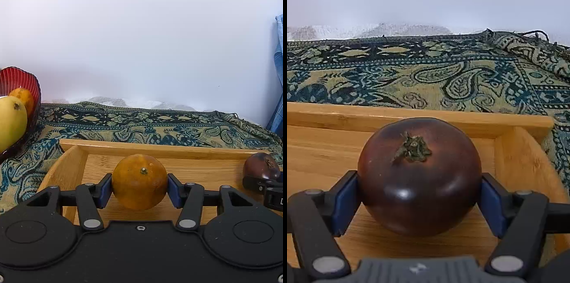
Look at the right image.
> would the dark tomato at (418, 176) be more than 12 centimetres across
No
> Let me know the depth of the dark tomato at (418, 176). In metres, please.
Depth: 0.116 metres.
